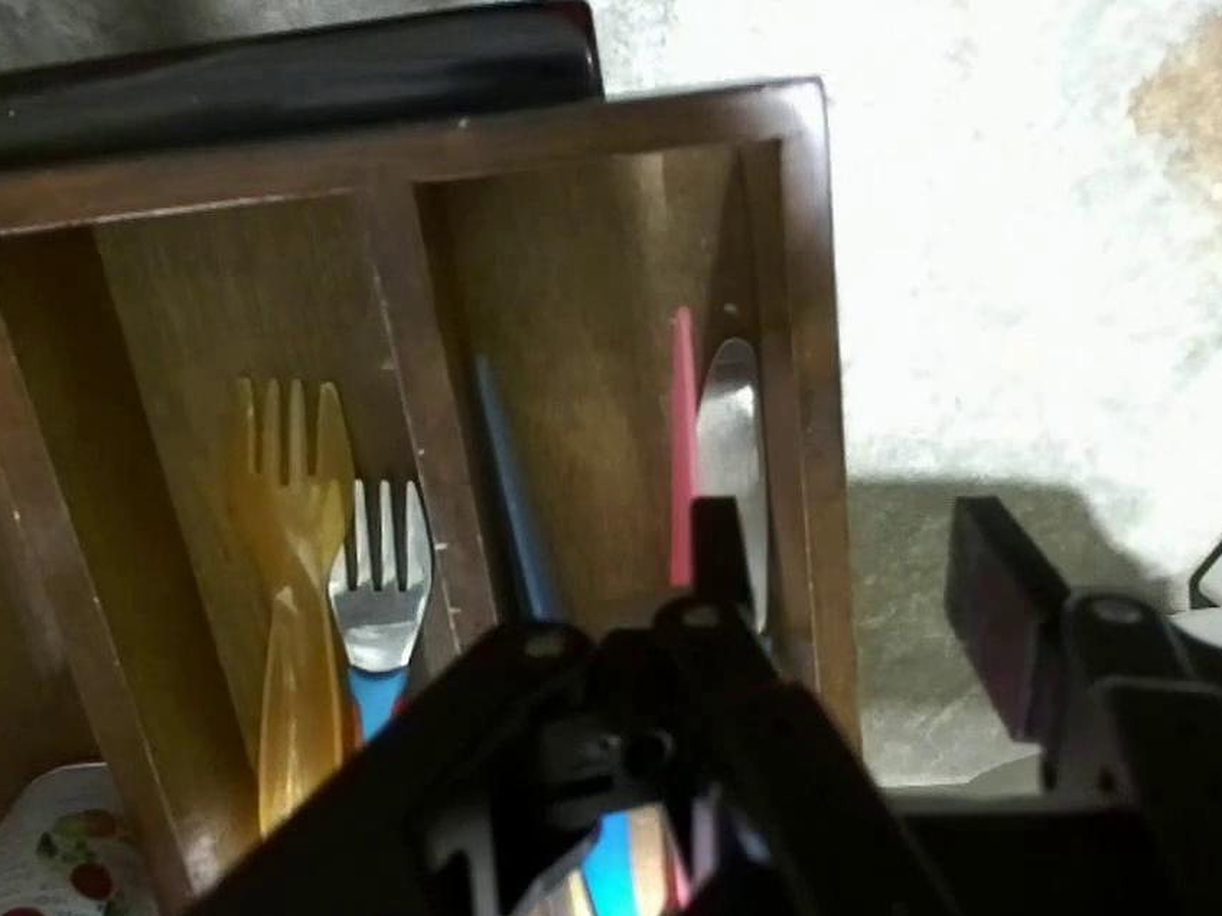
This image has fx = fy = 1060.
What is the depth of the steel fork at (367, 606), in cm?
23.4
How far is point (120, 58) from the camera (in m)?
0.207
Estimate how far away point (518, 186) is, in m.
0.210
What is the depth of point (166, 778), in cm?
21.2
